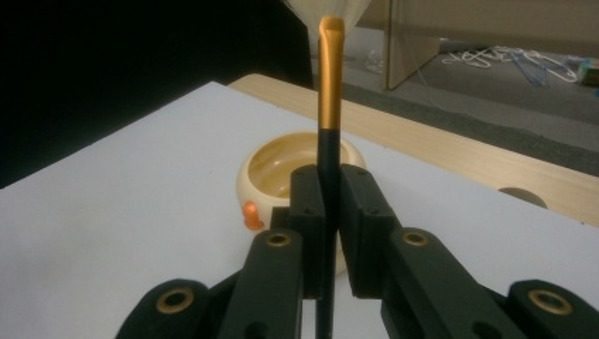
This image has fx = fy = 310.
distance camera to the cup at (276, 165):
278 mm.
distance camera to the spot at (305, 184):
87 mm.
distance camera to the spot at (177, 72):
1078 mm.
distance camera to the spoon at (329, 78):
81 mm.
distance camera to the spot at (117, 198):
391 mm.
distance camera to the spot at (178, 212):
357 mm.
